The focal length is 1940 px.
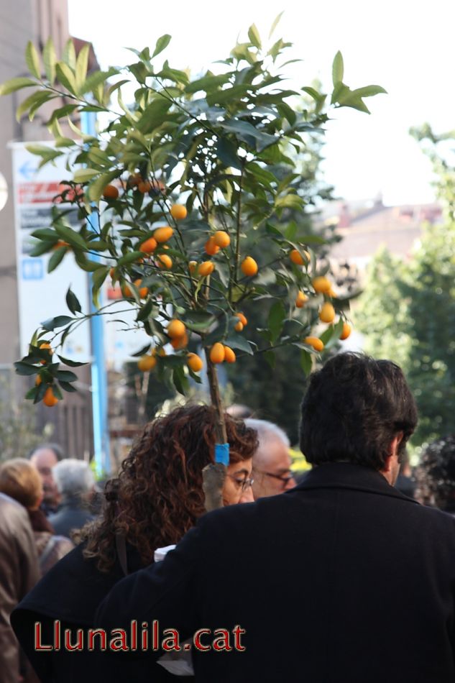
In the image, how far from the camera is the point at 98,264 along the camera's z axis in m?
4.46

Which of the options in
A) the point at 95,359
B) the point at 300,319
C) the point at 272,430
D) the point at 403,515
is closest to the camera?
the point at 403,515

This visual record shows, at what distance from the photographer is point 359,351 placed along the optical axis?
4.91 meters

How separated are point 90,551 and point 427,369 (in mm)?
47028

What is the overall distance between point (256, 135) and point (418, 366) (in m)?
48.1

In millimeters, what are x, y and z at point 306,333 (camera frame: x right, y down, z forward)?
(194, -19, 4771)

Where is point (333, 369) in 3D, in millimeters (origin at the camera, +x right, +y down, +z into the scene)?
(243, 65, 4431)

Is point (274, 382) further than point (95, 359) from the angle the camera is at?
Yes

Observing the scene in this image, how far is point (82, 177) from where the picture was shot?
14.5ft

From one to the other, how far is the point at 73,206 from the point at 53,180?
1688cm

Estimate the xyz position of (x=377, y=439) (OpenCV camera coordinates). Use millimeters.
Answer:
(327, 215, 4257)

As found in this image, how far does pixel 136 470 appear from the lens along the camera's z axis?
5.20 metres

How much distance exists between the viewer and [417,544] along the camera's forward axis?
13.2 ft

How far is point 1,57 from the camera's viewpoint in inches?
1421

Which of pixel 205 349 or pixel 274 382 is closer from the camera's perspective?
pixel 205 349

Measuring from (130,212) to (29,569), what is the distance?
4.54 m

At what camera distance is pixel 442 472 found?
848 centimetres

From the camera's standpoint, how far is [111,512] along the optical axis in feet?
17.0

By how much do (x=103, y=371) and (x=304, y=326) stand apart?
70.3ft

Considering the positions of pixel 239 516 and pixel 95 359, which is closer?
pixel 239 516

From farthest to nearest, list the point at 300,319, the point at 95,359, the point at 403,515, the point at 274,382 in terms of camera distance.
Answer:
the point at 274,382 > the point at 95,359 > the point at 300,319 > the point at 403,515

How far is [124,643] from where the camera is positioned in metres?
4.32

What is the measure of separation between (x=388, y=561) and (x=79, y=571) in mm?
1216
